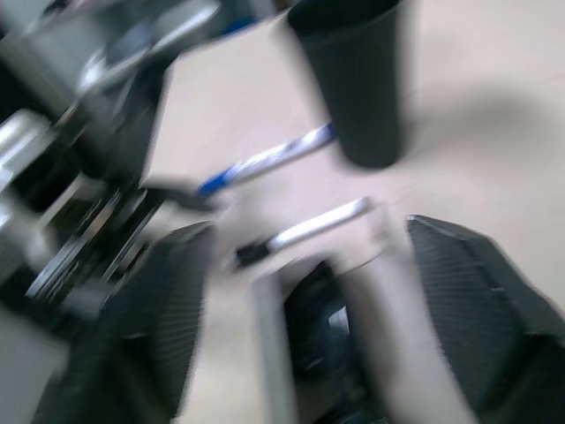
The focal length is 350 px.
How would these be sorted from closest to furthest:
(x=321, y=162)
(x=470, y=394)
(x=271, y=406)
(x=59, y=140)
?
(x=470, y=394), (x=271, y=406), (x=59, y=140), (x=321, y=162)

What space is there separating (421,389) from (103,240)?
0.679ft

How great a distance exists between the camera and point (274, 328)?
19.2cm

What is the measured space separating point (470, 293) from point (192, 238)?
63mm

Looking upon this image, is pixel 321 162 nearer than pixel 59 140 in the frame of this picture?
No

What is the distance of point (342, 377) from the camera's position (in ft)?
0.555

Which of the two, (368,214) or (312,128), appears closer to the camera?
(368,214)

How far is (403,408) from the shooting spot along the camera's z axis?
0.170m

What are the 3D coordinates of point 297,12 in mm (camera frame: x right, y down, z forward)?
(16, -140, 255)

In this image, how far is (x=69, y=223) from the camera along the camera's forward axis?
21.5cm

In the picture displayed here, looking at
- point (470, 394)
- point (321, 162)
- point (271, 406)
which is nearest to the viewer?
point (470, 394)

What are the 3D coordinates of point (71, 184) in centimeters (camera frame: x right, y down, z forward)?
(-12.7, -1.4, 21.8)

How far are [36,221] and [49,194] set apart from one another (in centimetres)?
1.7

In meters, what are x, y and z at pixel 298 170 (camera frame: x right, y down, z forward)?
(0.020, -0.033, 0.320)

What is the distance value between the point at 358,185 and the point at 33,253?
227 millimetres

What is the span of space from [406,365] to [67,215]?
0.213 m

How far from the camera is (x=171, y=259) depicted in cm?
7.5

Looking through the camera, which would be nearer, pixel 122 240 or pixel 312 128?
pixel 122 240

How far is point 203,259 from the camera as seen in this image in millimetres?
92

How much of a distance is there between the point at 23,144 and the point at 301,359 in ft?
0.630

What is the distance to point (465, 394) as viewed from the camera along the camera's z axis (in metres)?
0.072

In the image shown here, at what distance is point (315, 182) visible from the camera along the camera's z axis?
30.1 centimetres

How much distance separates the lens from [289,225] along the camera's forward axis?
0.916ft
